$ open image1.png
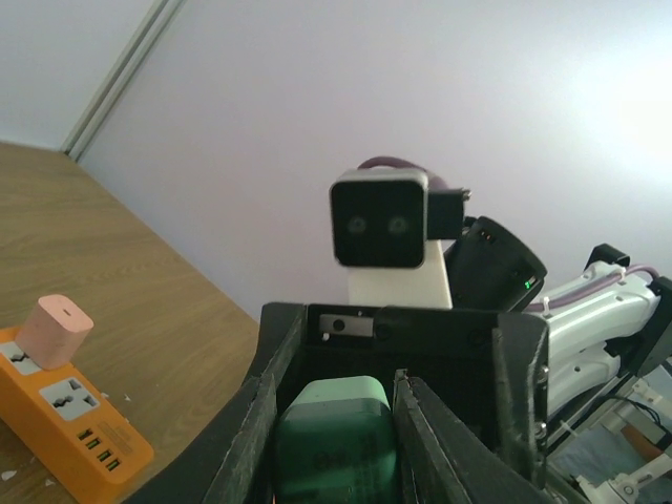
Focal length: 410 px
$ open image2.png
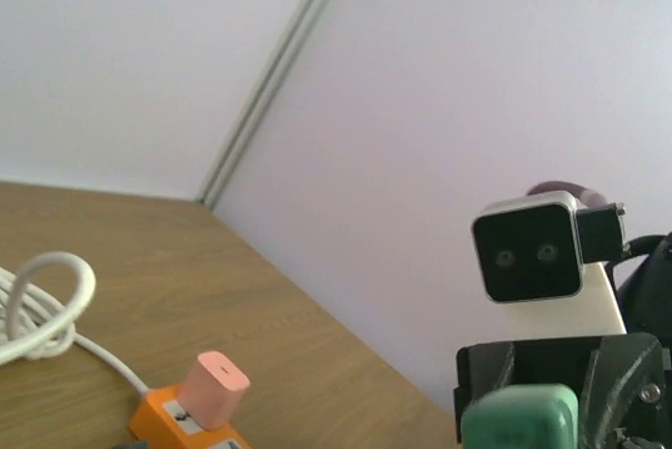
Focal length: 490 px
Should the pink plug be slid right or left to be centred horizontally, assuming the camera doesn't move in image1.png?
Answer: Right
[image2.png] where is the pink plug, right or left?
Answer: Left
